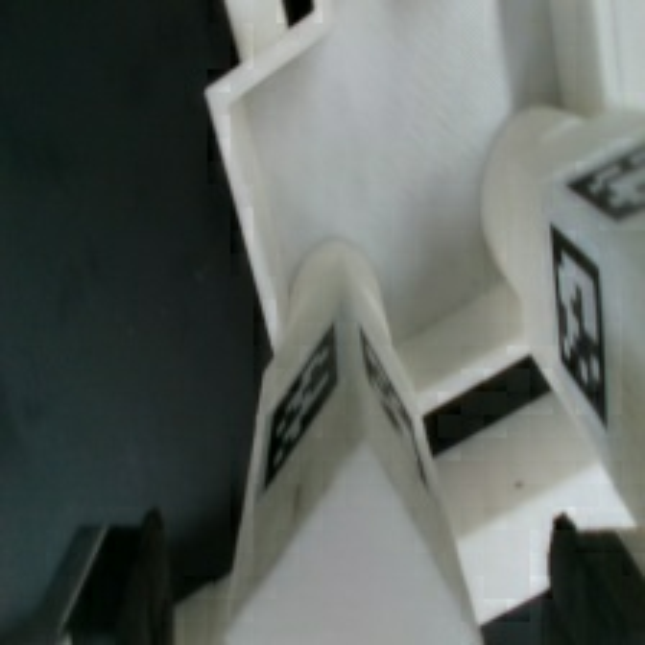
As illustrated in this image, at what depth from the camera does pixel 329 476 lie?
71mm

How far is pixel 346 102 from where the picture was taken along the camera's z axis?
0.470ft

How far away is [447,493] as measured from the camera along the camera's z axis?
0.16m

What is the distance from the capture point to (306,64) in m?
0.14

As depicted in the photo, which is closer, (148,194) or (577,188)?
(577,188)

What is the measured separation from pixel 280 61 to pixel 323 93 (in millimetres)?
27

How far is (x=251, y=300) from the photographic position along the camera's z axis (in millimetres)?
158

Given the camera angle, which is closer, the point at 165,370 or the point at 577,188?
the point at 577,188

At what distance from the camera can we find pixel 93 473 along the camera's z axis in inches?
6.68

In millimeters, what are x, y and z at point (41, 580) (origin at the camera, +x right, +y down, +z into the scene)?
(-111, 58, 178)

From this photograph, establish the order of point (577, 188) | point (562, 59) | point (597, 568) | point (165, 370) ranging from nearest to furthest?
point (597, 568) → point (577, 188) → point (562, 59) → point (165, 370)

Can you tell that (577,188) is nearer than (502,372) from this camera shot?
Yes

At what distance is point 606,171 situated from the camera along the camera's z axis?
0.10 meters

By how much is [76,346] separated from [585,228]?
15.6 centimetres

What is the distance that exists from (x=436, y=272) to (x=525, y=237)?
3.9 centimetres

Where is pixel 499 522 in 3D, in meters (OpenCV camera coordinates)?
(0.056, 0.037, 0.147)

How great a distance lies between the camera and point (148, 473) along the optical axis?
17.0 cm

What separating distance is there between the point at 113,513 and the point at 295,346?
97 mm

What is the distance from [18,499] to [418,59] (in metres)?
0.17

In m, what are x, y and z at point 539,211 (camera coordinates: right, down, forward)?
(0.050, -0.014, 0.108)

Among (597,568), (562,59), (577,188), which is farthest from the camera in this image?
(562,59)

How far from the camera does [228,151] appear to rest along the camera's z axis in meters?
0.12
